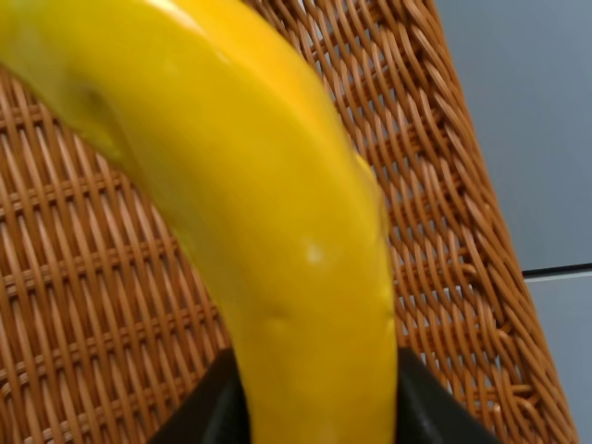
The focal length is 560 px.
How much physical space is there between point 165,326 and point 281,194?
0.131m

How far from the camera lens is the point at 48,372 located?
17.9 centimetres

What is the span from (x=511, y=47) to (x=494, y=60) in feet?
0.036

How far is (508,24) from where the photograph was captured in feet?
1.031

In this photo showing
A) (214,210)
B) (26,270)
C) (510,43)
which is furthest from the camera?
(510,43)

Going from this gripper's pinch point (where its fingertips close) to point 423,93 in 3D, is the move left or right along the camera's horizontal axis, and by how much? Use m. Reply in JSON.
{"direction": "right", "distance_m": 0.041}

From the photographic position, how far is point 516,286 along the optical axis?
0.192 metres

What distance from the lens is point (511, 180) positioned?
33.5 centimetres

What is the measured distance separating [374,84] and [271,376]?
146mm

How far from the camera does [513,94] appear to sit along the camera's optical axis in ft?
1.056

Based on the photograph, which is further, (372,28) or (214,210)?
(372,28)

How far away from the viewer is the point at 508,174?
335 mm

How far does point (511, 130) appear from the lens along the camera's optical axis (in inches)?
12.90

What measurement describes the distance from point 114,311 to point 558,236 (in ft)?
0.840

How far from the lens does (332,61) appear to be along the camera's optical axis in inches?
8.41

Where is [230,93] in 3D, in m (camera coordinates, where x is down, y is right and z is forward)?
(-0.017, -0.008, 0.072)

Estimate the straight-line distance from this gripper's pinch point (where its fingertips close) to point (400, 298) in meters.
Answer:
0.098

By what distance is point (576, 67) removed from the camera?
0.305 meters

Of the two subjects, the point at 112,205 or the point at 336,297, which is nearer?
the point at 336,297

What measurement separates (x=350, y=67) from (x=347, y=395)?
0.499 feet

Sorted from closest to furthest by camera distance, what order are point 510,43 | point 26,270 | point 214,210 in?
1. point 214,210
2. point 26,270
3. point 510,43

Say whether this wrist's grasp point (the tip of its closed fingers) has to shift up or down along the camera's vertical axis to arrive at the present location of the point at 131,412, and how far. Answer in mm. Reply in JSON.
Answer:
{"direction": "down", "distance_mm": 30}

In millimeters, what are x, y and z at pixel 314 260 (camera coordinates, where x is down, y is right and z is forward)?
(5, 3, 78)

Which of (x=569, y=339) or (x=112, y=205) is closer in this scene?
(x=112, y=205)

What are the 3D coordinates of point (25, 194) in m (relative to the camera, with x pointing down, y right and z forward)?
(-0.010, -0.089, 0.186)

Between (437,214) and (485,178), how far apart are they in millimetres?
20

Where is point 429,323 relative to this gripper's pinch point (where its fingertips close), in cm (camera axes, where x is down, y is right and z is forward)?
(0.5, 4.5, 8.6)
